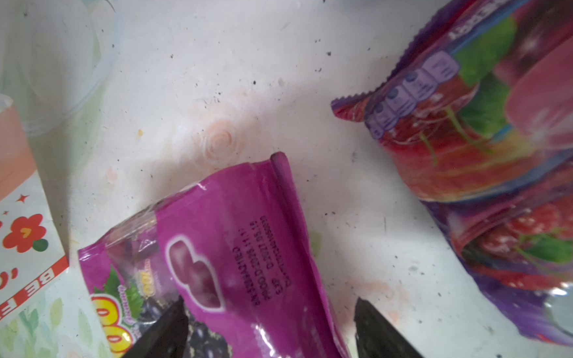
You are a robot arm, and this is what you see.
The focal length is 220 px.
Of the point at 104,44 and the point at 11,346, the more remote from the camera is the point at 11,346.
From the lens, the point at 361,0 is about 13.2 centimeters away.
Measured point to point, the point at 79,357 and the point at 377,110 are 44.6 centimeters apart.
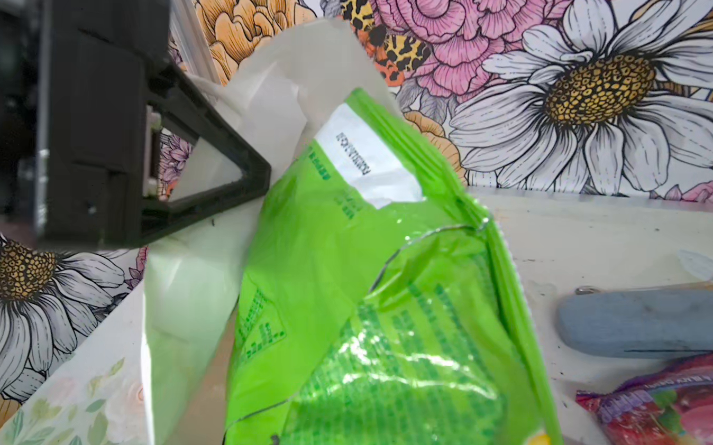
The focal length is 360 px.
Of the point at 570,379 and the point at 609,110, the more remote from the camera is the point at 609,110.
From the lens, the point at 532,200 is about 57.6 centimeters away.
Measured point to point, the point at 585,240 and the point at 659,109 are 16.3 centimeters apart.
